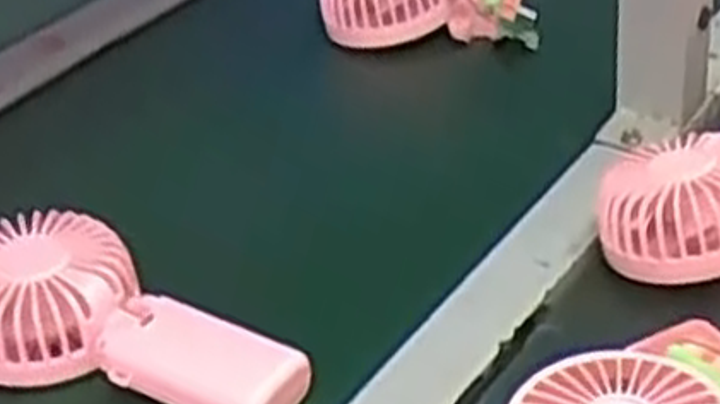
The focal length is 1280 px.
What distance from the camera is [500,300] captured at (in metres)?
0.59

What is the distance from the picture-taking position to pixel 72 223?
61.2 centimetres

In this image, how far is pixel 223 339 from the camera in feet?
1.85

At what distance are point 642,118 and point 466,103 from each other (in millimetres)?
158

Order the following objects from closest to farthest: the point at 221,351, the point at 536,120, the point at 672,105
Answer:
1. the point at 221,351
2. the point at 672,105
3. the point at 536,120

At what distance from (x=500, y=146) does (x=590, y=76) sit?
0.377 feet

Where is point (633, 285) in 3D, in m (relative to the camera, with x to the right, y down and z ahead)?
(0.129, 0.039, 0.596)

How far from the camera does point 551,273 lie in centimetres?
60.6

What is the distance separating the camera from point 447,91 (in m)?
0.84

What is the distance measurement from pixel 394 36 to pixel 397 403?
0.33 metres

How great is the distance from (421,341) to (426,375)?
1.7 cm

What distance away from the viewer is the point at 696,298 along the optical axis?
23.00 inches

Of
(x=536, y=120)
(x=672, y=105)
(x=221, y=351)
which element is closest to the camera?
(x=221, y=351)

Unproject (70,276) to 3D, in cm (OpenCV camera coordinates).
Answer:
(-12.9, 3.3, 58.3)

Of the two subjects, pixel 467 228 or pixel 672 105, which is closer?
pixel 672 105

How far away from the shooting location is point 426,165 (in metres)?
0.85

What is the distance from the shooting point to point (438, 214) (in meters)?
0.85

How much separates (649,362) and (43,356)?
26.4 cm

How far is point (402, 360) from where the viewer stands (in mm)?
559

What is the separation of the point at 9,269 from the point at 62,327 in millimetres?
37

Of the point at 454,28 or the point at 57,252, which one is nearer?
the point at 57,252

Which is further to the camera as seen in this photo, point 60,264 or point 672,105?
point 672,105

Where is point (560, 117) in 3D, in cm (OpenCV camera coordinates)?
(12.1, -5.1, 76.8)
